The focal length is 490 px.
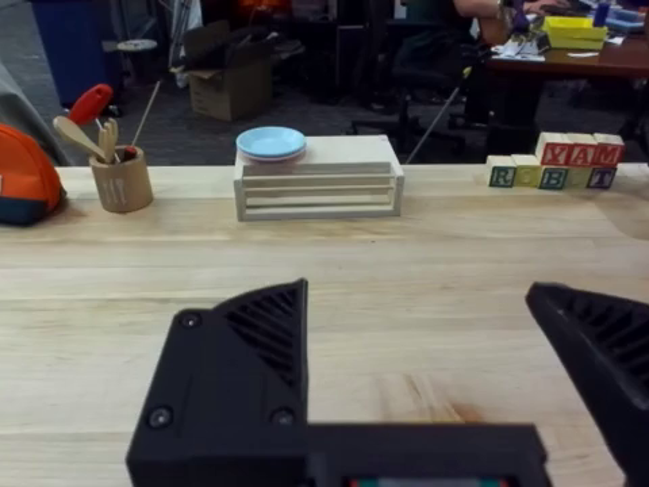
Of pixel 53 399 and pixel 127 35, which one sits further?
pixel 127 35

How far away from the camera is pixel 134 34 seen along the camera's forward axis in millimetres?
3672

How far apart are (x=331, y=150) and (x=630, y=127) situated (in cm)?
271.7

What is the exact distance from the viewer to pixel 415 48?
2122mm

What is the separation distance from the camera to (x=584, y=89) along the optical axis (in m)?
3.345

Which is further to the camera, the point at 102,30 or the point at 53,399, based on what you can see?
the point at 102,30

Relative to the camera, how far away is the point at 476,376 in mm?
375

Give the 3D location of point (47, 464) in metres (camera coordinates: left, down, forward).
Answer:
(0.178, 0.143, 0.311)

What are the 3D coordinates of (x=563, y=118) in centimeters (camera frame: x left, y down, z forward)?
(-141.3, -74.1, 297.1)

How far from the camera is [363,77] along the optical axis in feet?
9.255

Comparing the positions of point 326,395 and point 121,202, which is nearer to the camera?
point 326,395

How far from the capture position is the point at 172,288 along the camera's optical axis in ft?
1.495

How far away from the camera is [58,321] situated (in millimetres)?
418

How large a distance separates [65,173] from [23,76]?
3.750 m

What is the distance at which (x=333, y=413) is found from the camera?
348mm

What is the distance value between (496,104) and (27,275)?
1.582m

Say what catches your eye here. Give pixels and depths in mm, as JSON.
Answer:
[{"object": "letter blocks", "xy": [556, 161], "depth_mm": 605}]

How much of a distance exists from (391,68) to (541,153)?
1814 millimetres
